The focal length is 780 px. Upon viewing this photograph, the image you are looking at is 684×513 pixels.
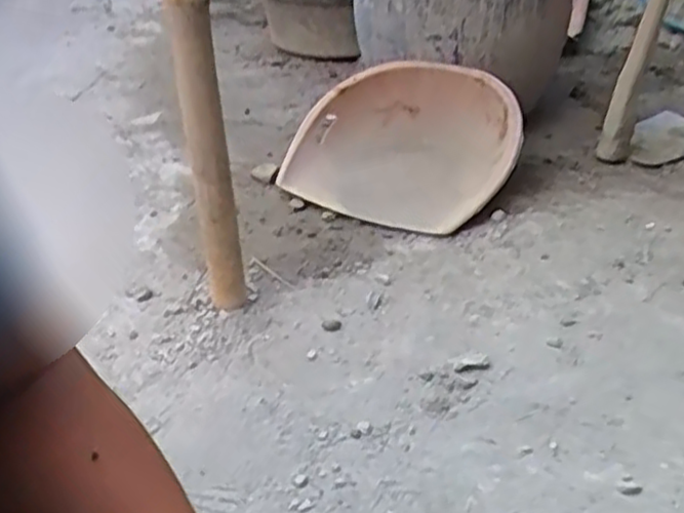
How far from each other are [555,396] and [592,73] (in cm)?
205.0

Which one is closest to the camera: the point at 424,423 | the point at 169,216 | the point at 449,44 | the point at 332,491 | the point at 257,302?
the point at 332,491

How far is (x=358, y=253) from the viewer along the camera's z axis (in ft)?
4.482

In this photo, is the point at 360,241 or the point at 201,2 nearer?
the point at 201,2

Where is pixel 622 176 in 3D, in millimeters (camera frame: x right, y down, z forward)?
(627, -177, 1716)

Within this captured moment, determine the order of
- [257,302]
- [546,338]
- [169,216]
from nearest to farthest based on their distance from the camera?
1. [546,338]
2. [257,302]
3. [169,216]

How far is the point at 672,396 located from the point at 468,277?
404 mm

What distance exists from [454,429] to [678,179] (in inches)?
36.87

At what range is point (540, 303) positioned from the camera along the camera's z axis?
1172 millimetres

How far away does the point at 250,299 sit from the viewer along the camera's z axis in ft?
4.015

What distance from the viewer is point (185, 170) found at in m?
1.680

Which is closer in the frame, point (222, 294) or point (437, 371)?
point (437, 371)

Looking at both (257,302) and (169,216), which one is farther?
(169,216)

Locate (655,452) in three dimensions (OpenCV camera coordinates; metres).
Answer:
(0.349, 0.218, 0.852)

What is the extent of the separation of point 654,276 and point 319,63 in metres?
1.486

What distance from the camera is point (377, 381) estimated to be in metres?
1.030

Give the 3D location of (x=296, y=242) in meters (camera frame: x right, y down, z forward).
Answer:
(-0.081, -0.025, 1.409)

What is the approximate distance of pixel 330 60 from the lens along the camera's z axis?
7.684 feet

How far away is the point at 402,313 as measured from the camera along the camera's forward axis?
118.4cm

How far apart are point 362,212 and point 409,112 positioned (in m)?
0.409

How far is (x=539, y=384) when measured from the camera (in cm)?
99.1

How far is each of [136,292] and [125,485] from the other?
90.9 centimetres

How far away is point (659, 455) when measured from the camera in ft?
2.783
